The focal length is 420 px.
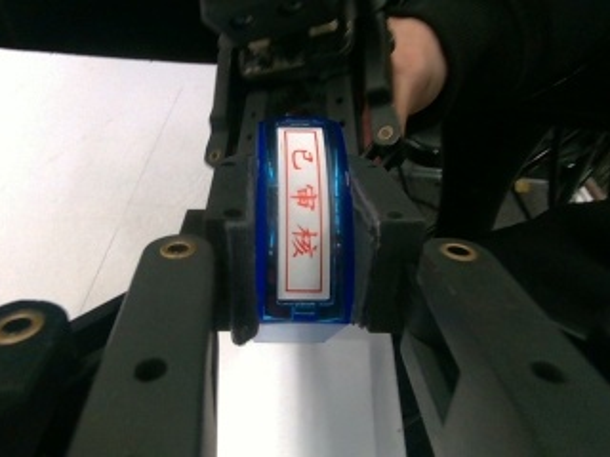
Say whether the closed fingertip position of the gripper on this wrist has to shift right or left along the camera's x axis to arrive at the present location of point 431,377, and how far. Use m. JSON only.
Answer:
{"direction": "right", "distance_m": 0.029}

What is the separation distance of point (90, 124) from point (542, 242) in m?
0.41

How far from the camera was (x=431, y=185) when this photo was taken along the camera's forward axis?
4.434 feet

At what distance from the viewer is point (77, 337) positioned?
0.07m

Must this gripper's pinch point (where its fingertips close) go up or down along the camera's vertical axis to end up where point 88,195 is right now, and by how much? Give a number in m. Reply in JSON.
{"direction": "up", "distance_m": 0.023}

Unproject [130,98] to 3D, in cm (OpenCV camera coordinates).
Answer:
(-18.7, -14.0, 42.6)

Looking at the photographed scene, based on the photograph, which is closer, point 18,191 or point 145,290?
point 145,290

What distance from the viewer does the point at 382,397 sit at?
0.789 ft

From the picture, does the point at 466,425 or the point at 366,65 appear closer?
the point at 466,425

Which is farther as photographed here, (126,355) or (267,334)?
(267,334)

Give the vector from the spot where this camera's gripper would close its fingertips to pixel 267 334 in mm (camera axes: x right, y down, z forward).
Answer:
(-5, 32, 1)

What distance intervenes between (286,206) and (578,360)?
0.07 metres

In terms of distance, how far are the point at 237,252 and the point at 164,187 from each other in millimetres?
274

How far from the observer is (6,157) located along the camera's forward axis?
34.4cm

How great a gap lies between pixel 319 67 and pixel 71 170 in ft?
0.89

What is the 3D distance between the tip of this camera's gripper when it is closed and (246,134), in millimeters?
79

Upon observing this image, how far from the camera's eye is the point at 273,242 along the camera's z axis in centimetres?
10.1

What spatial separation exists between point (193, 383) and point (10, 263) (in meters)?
0.29

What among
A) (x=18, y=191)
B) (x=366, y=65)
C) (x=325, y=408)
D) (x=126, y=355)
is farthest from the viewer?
(x=18, y=191)

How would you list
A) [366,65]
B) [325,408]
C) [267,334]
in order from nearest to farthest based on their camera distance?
[267,334], [366,65], [325,408]

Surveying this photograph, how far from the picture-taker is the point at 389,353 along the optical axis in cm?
26.0

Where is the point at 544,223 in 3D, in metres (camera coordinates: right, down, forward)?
(0.189, -0.004, 0.347)

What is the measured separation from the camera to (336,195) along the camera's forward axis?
106 mm

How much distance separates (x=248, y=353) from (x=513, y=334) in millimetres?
206

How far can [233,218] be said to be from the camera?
0.09 meters

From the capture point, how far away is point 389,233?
88 mm

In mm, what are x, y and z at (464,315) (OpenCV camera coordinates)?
(24, 13, 66)
